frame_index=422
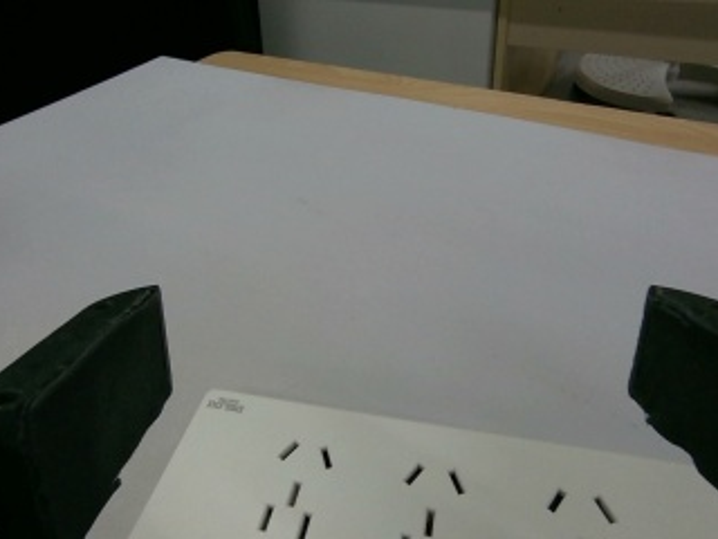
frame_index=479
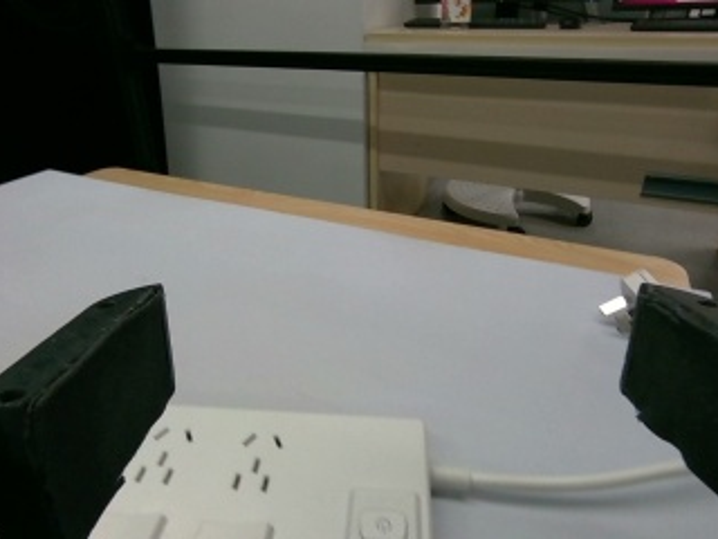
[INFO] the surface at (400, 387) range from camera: 29.4cm
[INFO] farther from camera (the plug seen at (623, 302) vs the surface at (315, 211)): the surface at (315, 211)
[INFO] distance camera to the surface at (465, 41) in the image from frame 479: 129.0cm
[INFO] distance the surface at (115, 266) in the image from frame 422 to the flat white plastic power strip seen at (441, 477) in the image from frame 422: 23.5cm
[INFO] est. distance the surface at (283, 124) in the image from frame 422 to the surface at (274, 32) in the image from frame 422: 146.0cm
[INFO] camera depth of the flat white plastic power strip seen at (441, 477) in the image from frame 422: 15.8cm
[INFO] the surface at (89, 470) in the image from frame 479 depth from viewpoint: 6.8cm
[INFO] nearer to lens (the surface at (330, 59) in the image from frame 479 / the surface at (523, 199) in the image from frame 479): the surface at (330, 59) in the image from frame 479
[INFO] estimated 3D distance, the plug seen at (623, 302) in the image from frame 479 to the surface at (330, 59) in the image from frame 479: 109.9cm
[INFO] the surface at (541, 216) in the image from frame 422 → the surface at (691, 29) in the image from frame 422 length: 120.5cm
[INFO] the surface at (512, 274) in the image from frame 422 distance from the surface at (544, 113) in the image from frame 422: 23.1cm
